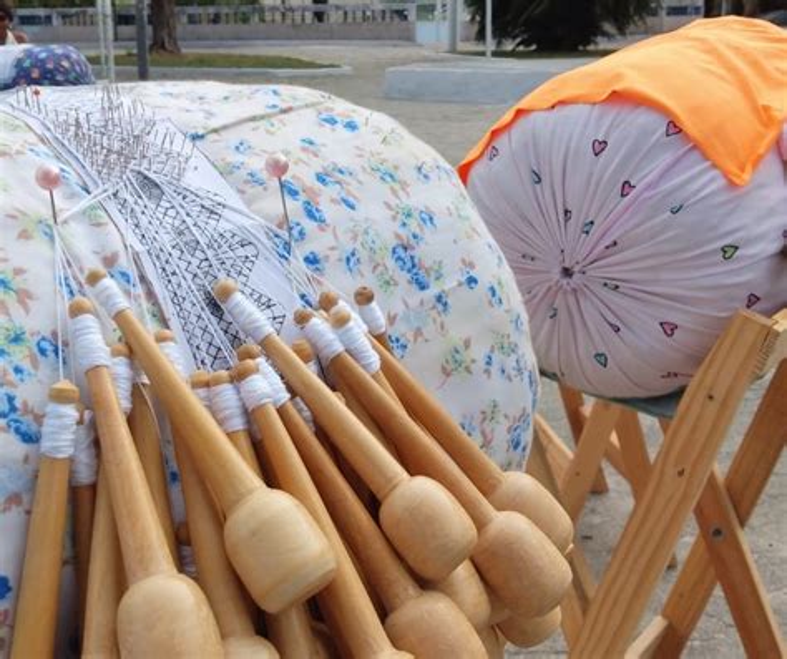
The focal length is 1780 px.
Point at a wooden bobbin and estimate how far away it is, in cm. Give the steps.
Pixel: (239, 493)
Endpoints: (93, 271), (309, 596)
Apparent span = sqrt((309 - 93)**2 + (596 - 271)**2) = 390 px
Physical span ~ 14.3 cm
Depth = focal length * physical span / apparent span = 1780 * 14.3 / 390 = 65.3 cm
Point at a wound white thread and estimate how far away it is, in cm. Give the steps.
Pixel: (83, 452)
Endpoints: (82, 485), (87, 410)
Apparent span = sqrt((87 - 82)**2 + (485 - 410)**2) = 75 px
Physical span ~ 2.9 cm
Depth = focal length * physical span / apparent span = 1780 * 2.9 / 75 = 68.8 cm
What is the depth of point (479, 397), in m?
0.829
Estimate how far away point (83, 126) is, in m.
0.773
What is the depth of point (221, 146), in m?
0.797
